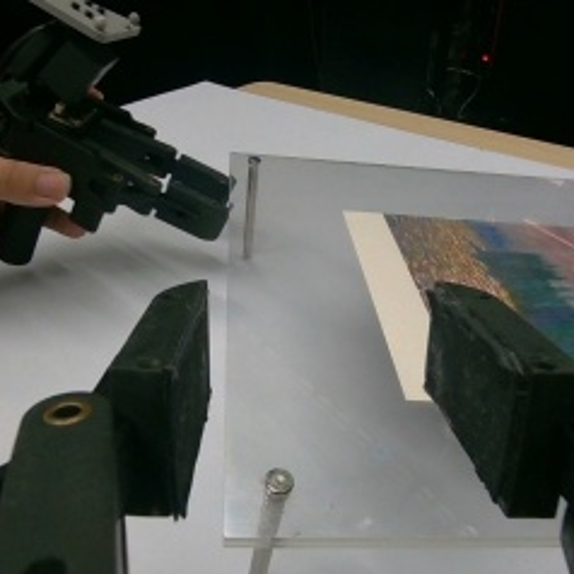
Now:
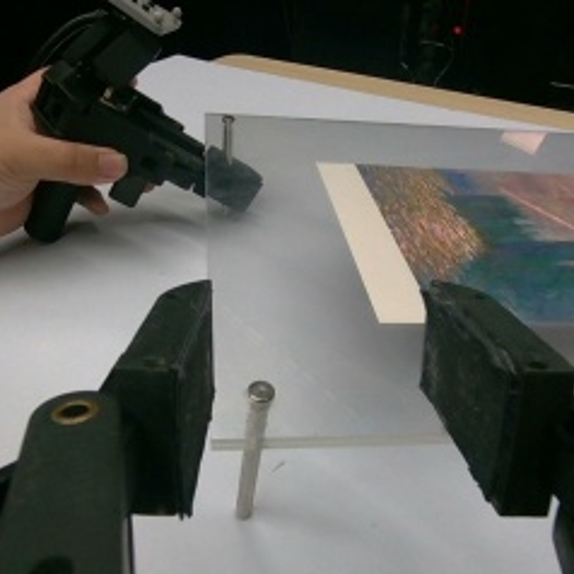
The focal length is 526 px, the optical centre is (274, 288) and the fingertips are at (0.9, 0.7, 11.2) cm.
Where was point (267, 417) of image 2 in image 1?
[283, 511]
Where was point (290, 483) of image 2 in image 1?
[304, 566]
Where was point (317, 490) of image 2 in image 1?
[331, 570]
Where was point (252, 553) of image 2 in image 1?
out of view
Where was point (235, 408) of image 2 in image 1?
[250, 500]
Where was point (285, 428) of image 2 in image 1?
[301, 526]
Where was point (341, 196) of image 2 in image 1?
[368, 250]
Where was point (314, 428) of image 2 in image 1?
[332, 527]
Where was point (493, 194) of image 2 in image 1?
[526, 251]
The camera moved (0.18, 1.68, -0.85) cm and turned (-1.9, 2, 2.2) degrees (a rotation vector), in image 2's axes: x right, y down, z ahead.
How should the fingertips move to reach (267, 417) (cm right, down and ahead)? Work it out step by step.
In image 1: (283, 511)
Lens distortion: small
Without the rotation = (283, 511) rotated by (1.9, -2, -2.2) degrees = (273, 490)
Shift in y = 490 - 417 = 73 px
Pixels from centre = 490 - 288 = 202 px
Depth = (focal length * move down - pixels from centre * move ahead) / shift = (526 * 1.68 - 202 * (-0.85)) / 73 = (883.68 - (-171.7)) / 73 = 1055.38 / 73 = 14.5 cm
Right of the camera = (x - centre x) * depth / focal length = (267 - 274) * 14.5 / 526 = -0.2 cm
Down from the camera = (y - centre y) * depth / focal length = (417 - 288) * 14.5 / 526 = 3.6 cm
From the fingertips = (right, down, depth) - fingertips = (-0.2, 3.6, 14.5) - (0.9, 0.7, 11.2) = (-1.1, 2.9, 3.3) cm
If I closed now, would that point be between the fingertips? no
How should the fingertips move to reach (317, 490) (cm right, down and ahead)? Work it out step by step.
In image 1: (331, 570)
Lens distortion: small
Without the rotation = (331, 570) rotated by (1.9, -2, -2.2) degrees = (322, 545)
Shift in y = 545 - 490 = 55 px
Pixels from centre = 545 - 288 = 257 px
Depth = (focal length * move down - pixels from centre * move ahead) / shift = (526 * 1.68 - 257 * (-0.85)) / 55 = (883.68 - (-218.45)) / 55 = 1102.13 / 55 = 20.0 cm
Right of the camera = (x - centre x) * depth / focal length = (317 - 274) * 20.0 / 526 = 1.6 cm
Down from the camera = (y - centre y) * depth / focal length = (490 - 288) * 20.0 / 526 = 7.7 cm
From the fingertips = (right, down, depth) - fingertips = (1.6, 7.7, 20.0) - (0.9, 0.7, 11.2) = (0.7, 7.0, 8.8) cm
If I closed now, would that point be between the fingertips? no
